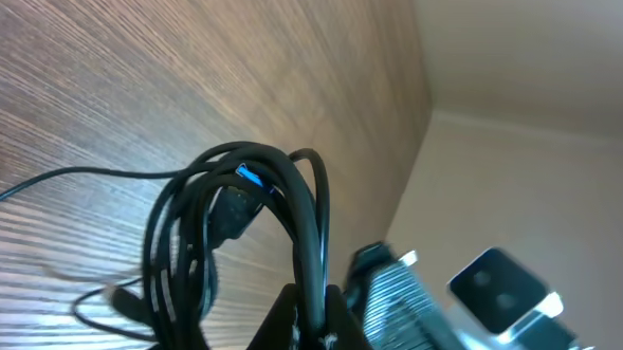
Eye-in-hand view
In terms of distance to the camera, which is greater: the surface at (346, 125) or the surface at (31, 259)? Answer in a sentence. Seen from the camera, of the surface at (346, 125) and the surface at (31, 259) the further one is the surface at (346, 125).
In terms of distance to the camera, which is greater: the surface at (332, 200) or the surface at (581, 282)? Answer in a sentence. Seen from the camera, of the surface at (332, 200) and the surface at (581, 282) the further one is the surface at (581, 282).
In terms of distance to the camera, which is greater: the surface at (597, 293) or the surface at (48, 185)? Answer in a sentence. Seen from the camera, of the surface at (597, 293) and the surface at (48, 185) the further one is the surface at (597, 293).
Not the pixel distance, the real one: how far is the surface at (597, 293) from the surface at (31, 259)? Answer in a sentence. The 3D distance between the surface at (597, 293) and the surface at (31, 259) comes to 85.5 centimeters.
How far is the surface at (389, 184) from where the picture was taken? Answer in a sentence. From the lens, the surface at (389, 184) is about 74.5 centimeters away.
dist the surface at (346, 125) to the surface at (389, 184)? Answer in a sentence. In the real scene, the surface at (346, 125) and the surface at (389, 184) are separated by 27.4 centimeters, point to point.
